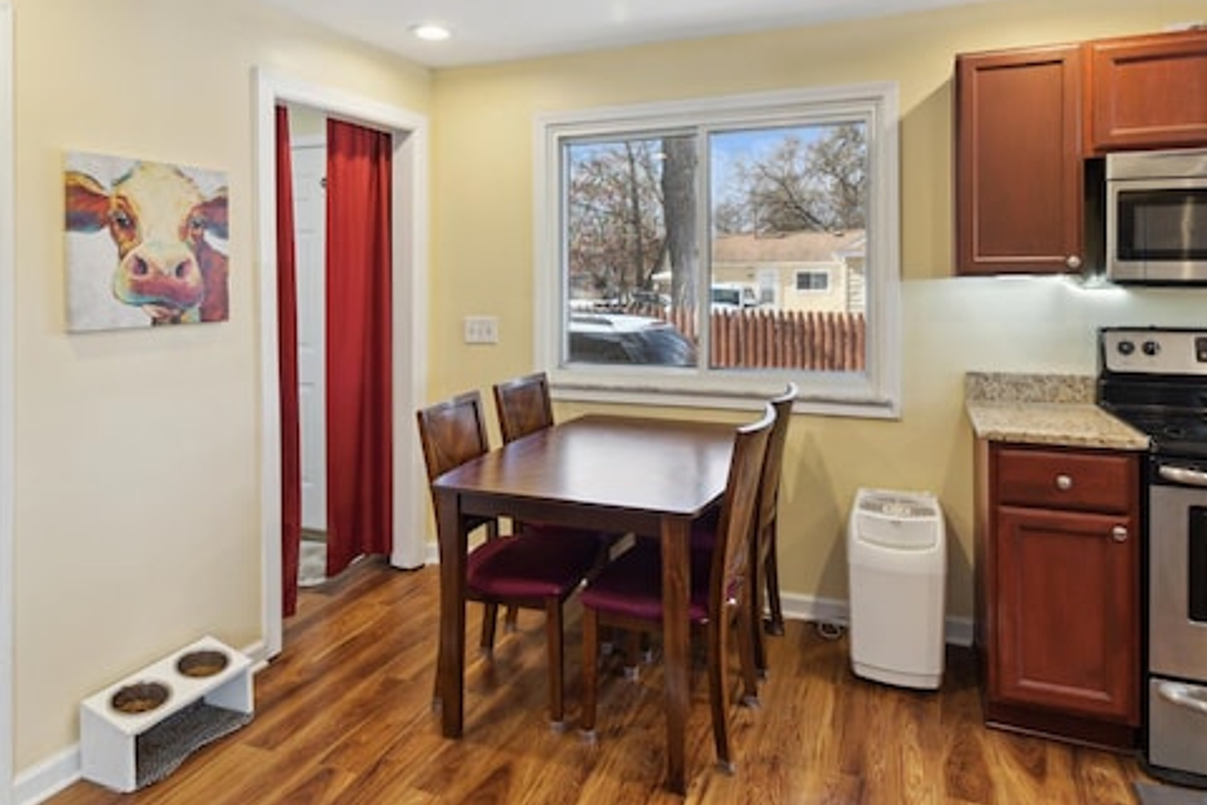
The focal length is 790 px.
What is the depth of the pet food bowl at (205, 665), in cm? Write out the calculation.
Edges: (175, 663), (229, 663)
Actual size ≈ 17.5 cm
Size in pixels = 229 - 175 = 54 px
Depth = focal length × actual size / size in pixels = 790 × 17.5 / 54 = 256.0 cm
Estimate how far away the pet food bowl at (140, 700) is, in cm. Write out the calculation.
Edges: (109, 702), (170, 693)
Actual size ≈ 18.7 cm
Size in pixels = √((170 - 109)² + (702 - 693)²) = 62 px
Depth = focal length × actual size / size in pixels = 790 × 18.7 / 62 = 238.3 cm
